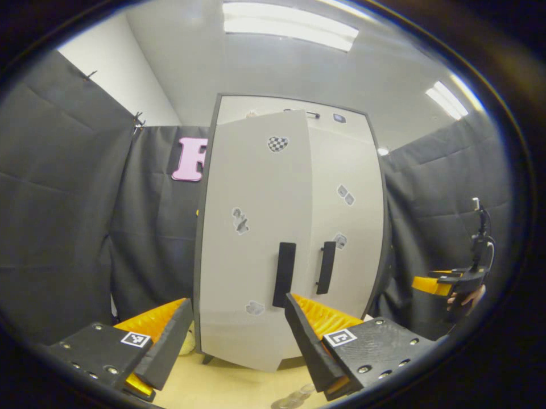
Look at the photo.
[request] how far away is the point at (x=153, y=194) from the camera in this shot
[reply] It's about 89.7 cm away.
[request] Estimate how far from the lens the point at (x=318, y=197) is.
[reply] Approximately 48.7 cm.
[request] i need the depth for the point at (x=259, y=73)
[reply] Looks like 186.4 cm.
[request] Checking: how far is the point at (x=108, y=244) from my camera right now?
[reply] I'd estimate 69.8 cm.
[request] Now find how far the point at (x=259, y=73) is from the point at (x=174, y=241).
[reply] Around 250.7 cm, point to point.
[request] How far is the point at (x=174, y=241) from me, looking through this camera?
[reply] The point at (x=174, y=241) sits about 85.6 cm away.
